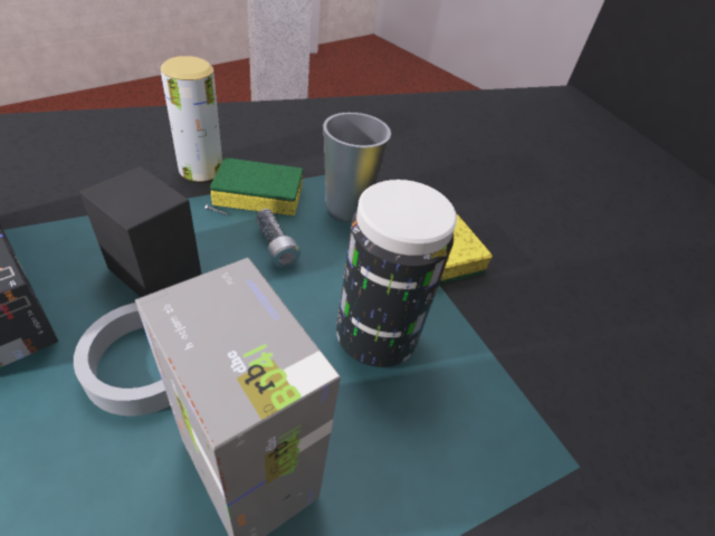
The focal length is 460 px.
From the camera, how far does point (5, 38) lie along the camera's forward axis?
6.870ft

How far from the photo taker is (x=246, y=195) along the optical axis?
0.527 metres

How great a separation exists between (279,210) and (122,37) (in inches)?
97.32

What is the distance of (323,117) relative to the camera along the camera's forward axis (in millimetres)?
719

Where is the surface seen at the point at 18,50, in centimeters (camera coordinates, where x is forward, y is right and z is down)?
(215.3, -158.2, -101.4)

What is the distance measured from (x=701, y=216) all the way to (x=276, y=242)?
23.58 inches

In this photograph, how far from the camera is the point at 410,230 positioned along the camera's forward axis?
0.310 metres

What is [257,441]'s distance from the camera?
20.4 cm

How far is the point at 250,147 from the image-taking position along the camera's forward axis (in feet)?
2.083

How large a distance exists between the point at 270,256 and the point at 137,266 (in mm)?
125

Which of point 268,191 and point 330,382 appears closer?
point 330,382

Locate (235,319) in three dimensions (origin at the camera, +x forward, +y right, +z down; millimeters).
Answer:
(229, -61, 26)

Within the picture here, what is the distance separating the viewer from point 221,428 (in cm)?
19.0

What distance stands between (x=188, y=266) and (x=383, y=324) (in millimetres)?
203

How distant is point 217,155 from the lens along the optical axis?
0.555 m

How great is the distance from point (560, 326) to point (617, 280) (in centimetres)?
11.9

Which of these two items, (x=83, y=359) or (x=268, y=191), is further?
(x=268, y=191)

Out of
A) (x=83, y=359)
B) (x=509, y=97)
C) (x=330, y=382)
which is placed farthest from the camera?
(x=509, y=97)

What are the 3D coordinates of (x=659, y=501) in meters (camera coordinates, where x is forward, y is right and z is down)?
(0.357, 0.234, 0.181)

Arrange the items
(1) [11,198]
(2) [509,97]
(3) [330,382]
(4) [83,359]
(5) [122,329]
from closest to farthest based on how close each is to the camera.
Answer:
1. (3) [330,382]
2. (4) [83,359]
3. (5) [122,329]
4. (1) [11,198]
5. (2) [509,97]

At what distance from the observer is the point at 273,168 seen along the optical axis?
0.560m

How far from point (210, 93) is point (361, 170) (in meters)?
0.185

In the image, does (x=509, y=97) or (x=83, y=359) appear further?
(x=509, y=97)
